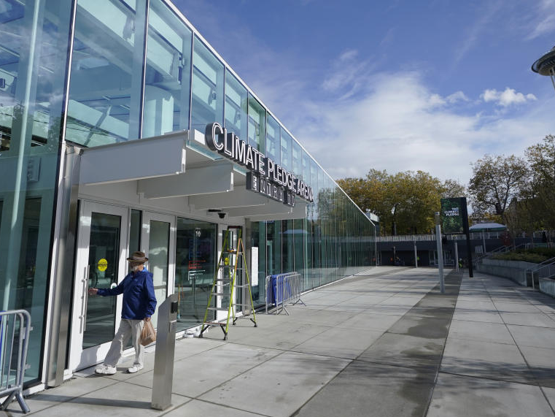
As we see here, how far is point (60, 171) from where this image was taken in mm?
5020

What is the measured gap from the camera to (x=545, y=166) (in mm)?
19983

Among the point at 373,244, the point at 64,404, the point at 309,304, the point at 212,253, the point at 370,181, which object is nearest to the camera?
the point at 64,404

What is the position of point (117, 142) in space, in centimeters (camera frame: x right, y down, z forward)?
(-237, -98, 533)

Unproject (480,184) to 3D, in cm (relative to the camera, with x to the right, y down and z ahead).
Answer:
(2345, -276, 3825)

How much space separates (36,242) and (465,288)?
57.9 feet

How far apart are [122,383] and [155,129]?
426cm

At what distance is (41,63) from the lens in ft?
16.0

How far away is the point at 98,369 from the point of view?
5199mm

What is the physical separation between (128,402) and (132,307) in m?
1.37

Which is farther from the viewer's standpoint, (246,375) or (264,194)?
(264,194)

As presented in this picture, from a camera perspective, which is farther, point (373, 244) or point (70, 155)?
point (373, 244)

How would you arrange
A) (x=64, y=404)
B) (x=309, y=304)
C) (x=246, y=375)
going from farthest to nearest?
(x=309, y=304)
(x=246, y=375)
(x=64, y=404)

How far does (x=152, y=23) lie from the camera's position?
6.77 meters

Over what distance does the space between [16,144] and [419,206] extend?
48.6 m

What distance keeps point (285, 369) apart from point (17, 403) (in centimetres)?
333

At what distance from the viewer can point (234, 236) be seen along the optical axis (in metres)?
10.4

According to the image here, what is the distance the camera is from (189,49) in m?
7.63

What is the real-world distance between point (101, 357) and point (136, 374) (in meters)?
0.82

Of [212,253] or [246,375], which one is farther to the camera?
[212,253]

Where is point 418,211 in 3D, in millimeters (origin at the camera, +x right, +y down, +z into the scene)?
(19894, 423, 47149)

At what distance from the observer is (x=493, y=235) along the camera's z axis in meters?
46.4

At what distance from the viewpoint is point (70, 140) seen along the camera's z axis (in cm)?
526
